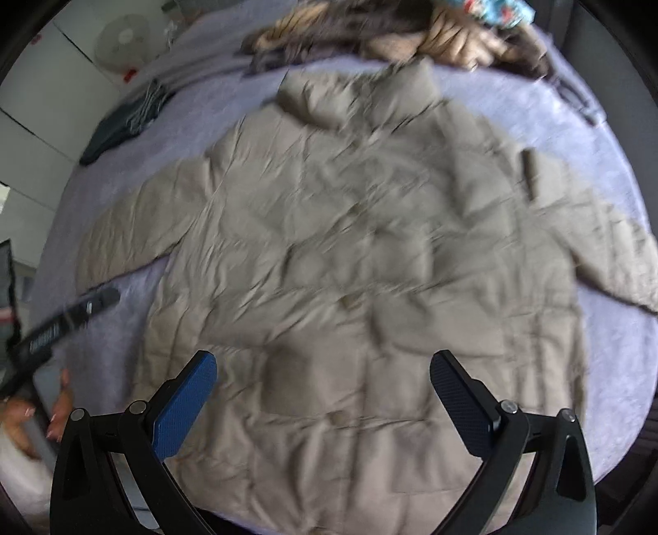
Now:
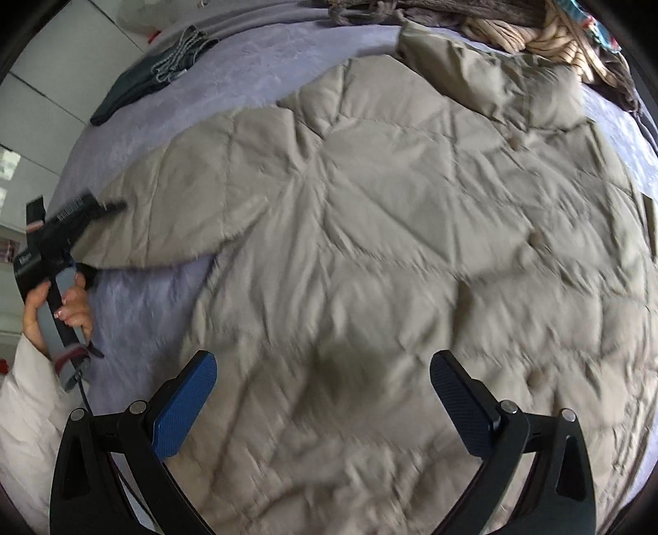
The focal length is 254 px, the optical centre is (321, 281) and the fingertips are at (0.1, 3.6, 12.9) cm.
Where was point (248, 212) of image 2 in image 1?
[184, 226]
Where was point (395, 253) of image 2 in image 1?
[253, 236]
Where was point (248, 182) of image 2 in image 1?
[184, 208]
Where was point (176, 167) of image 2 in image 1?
[146, 203]
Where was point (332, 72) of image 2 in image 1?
[233, 127]
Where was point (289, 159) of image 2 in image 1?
[205, 191]
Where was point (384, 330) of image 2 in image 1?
[242, 279]
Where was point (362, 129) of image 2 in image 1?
[246, 165]
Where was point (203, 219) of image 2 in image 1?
[161, 233]
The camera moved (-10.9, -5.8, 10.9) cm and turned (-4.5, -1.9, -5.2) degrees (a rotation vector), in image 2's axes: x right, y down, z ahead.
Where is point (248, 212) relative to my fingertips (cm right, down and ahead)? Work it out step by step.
Match in image 1: (184, 226)
Lens distortion: too large to triangulate
Depth ≈ 18.6 cm
Right of the camera ≈ -5.7 cm
Down from the camera ≈ -5.3 cm
Offset = (right, down, depth) - fingertips = (-5.7, -5.3, 18.6) - (0.1, 3.6, 12.9) = (-5.8, -8.9, 5.7) cm
Would closing now pinch that exact spot? no
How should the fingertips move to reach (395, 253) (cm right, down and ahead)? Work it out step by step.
Match in image 1: (253, 236)
Lens distortion: small
With the camera's turn undone = (253, 236) rotated by (4.5, 1.9, 5.2) degrees = (266, 210)
Parallax in x = 266 - 395 = -129 px
Pixels from centre = 266 - 321 = -55 px
Depth = (focal length * move right - pixels from centre * move ahead) / parallax = (254 * (-10.9) - (-55) * 10.9) / (-129) = (-2768.6 - (-599.5)) / (-129) = -2169.1 / (-129) = 16.8 cm
Right of the camera = (x - centre x) * depth / focal length = (395 - 321) * 16.8 / 254 = 4.9 cm
Down from the camera = (y - centre y) * depth / focal length = (253 - 281) * 16.8 / 254 = -1.9 cm
Offset = (right, down, depth) - fingertips = (4.9, -1.9, 16.8) - (0.1, 3.6, 12.9) = (4.8, -5.5, 3.9) cm
Would closing now pinch that exact spot? no
